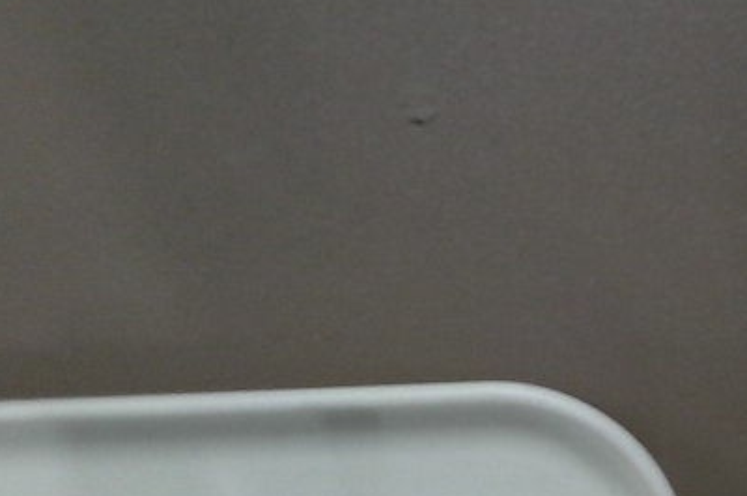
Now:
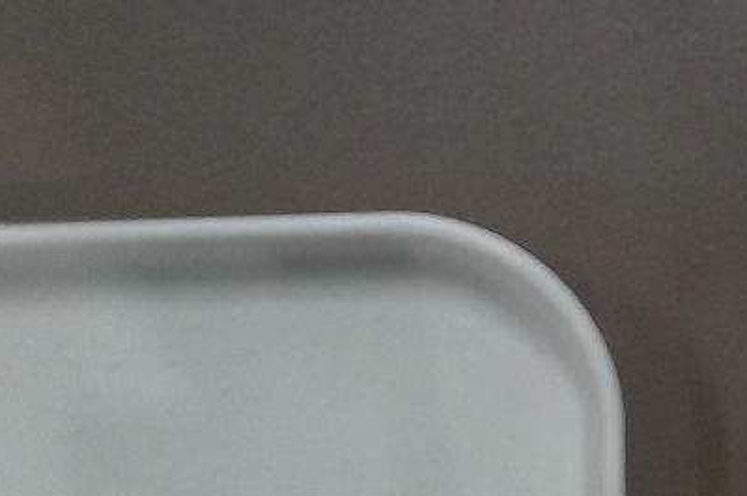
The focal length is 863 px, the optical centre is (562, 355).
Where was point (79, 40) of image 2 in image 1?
[205, 226]
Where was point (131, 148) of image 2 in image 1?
[250, 318]
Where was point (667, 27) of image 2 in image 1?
[724, 209]
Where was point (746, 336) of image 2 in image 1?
out of view
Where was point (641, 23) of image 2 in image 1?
[701, 206]
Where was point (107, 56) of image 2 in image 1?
[230, 240]
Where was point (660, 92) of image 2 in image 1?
[718, 264]
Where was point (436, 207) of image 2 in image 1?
[518, 366]
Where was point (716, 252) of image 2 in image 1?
out of view
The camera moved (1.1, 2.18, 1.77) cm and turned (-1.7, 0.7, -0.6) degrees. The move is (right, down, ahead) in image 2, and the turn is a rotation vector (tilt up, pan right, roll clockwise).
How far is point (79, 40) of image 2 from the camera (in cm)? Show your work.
Match in image 1: (205, 226)
Lens distortion: small
Corrected for the turn = (205, 226) rotated by (1.7, -0.7, 0.6) degrees = (192, 195)
Shift in y = 195 − 40 = 155 px
Pixels from centre = 195 − 355 = -160 px
Depth = (focal length × move down − pixels from centre × move ahead) / shift = (863 × 2.18 − (-160) × 1.77) / 155 = (1881.34 − (-283.2)) / 155 = 2164.54 / 155 = 14.0 cm
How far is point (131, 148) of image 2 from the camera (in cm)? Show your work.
Match in image 1: (250, 318)
Lens distortion: small
Corrected for the turn = (250, 318) rotated by (1.7, -0.7, 0.6) degrees = (238, 289)
Shift in y = 289 − 148 = 141 px
Pixels from centre = 289 − 355 = -66 px
Depth = (focal length × move down − pixels from centre × move ahead) / shift = (863 × 2.18 − (-66) × 1.77) / 141 = (1881.34 − (-116.82)) / 141 = 1998.16 / 141 = 14.2 cm
